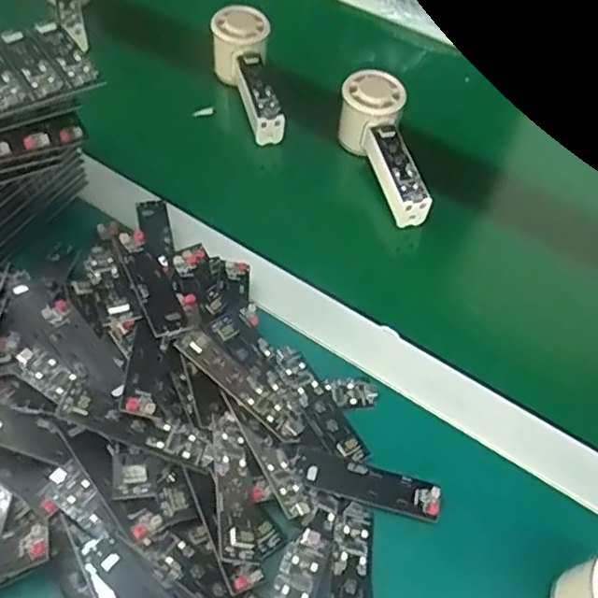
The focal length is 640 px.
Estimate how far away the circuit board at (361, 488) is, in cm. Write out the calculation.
Edges: (285, 456), (440, 502)
Physical span ≈ 9.9 cm
Span in pixels = √((440 − 285)² + (502 − 456)²) = 162 px
Depth = focal length × physical span ÷ span in pixels = 640 × 9.9 ÷ 162 = 39.1 cm
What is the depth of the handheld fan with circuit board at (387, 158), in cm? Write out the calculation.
Edges: (361, 70), (399, 228)
Physical span ≈ 14.7 cm
Span in pixels = √((399 − 361)² + (228 − 70)²) = 163 px
Depth = focal length × physical span ÷ span in pixels = 640 × 14.7 ÷ 163 = 57.7 cm
